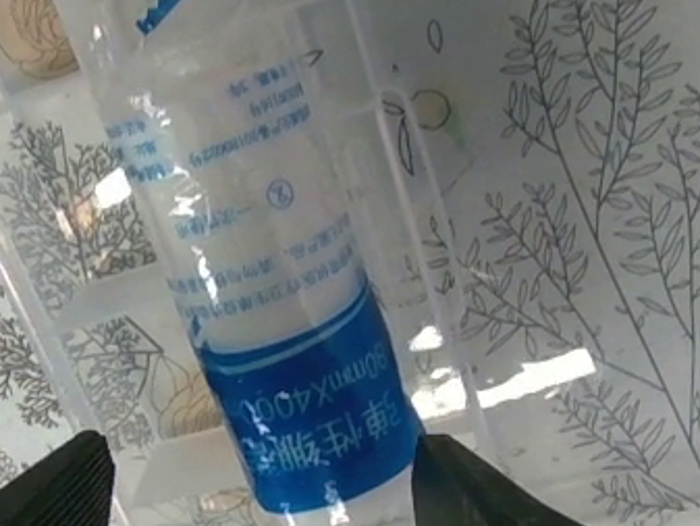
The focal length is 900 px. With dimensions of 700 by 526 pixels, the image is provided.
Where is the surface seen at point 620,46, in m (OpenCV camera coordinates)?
(0.052, -0.042, 0.185)

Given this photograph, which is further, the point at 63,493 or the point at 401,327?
the point at 401,327

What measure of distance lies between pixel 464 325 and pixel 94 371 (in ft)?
0.295

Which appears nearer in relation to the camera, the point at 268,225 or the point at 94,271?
the point at 268,225

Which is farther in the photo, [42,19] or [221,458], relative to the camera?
[221,458]

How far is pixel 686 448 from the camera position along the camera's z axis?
217 mm

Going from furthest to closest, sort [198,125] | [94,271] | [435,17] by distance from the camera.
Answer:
[94,271] > [435,17] > [198,125]

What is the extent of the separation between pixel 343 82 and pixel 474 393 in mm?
79

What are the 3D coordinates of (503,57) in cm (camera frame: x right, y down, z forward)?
(3.0, -4.1, 18.6)

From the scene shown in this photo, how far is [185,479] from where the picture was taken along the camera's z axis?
0.226 meters

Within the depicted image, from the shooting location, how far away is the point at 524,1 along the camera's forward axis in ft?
0.599

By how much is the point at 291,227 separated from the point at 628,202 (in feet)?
0.277

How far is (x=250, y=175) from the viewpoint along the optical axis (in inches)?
5.61

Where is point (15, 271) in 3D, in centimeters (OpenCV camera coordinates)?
(-7.9, 0.2, 20.7)

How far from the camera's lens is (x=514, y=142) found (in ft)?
0.631

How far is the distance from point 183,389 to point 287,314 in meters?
0.078

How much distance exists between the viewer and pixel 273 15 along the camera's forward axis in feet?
0.605

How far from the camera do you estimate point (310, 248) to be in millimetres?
149

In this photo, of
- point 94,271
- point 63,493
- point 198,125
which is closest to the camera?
point 63,493

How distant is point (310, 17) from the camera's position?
0.185 metres

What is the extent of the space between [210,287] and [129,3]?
7.1 centimetres

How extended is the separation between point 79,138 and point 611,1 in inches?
4.41

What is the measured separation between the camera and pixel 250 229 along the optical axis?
14.4cm
